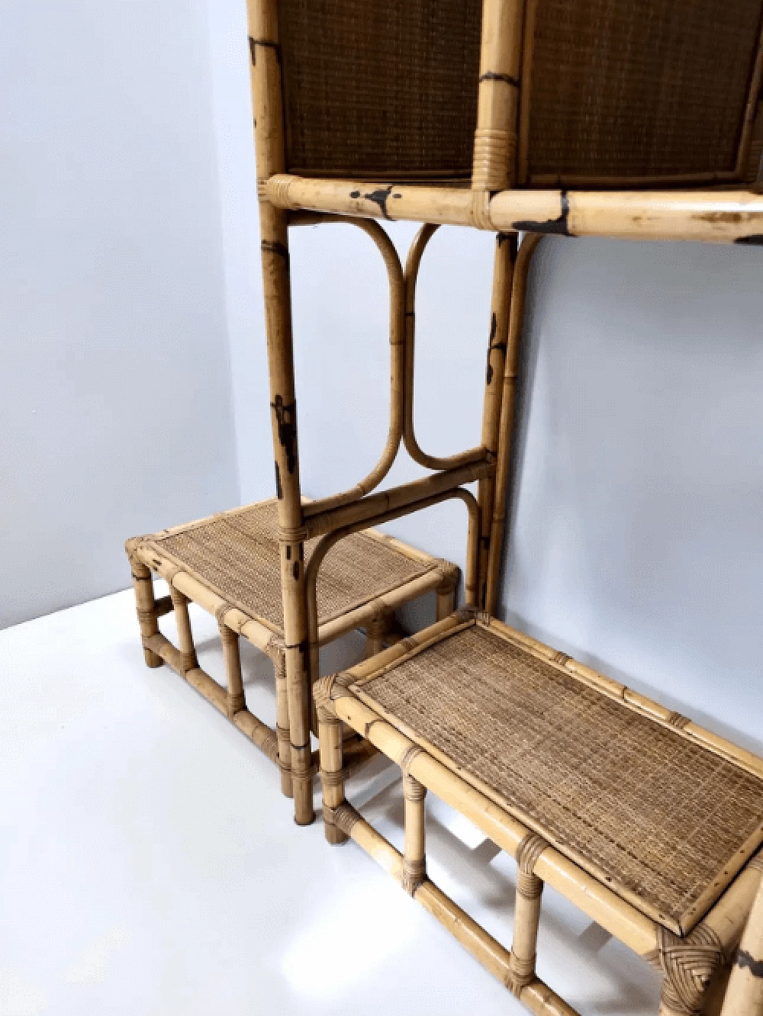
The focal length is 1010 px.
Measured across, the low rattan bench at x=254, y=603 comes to 52 centimetres.
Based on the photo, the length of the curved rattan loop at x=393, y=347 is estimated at 35 centimetres.
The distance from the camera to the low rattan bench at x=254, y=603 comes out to 155 centimetres.
